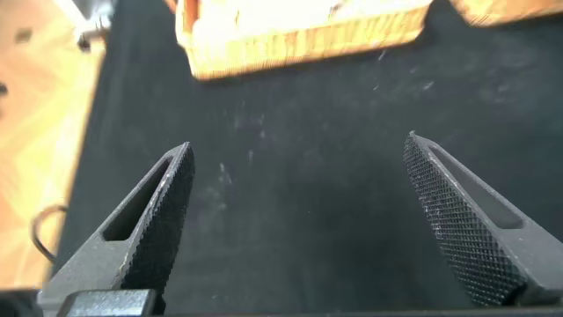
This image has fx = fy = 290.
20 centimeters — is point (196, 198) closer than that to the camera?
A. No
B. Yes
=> A
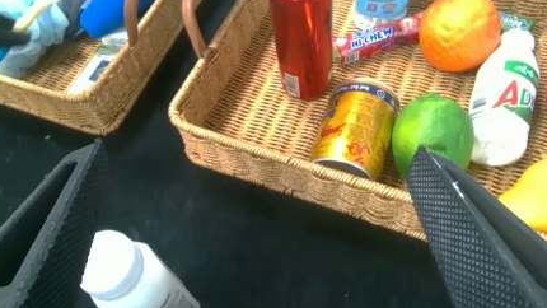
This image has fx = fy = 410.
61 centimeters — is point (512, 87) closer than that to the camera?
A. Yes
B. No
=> A
